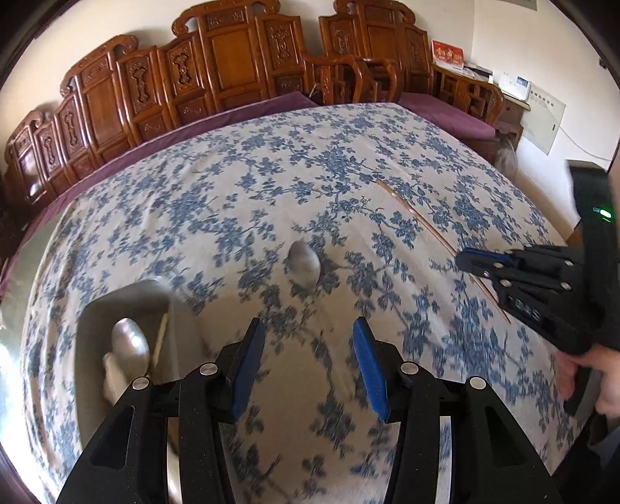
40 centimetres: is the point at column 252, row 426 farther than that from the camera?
No
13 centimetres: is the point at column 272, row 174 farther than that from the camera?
Yes
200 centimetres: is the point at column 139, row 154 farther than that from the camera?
No
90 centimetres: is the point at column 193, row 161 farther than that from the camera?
No
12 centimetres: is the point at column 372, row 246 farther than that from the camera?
Yes
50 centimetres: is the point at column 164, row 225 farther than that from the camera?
No
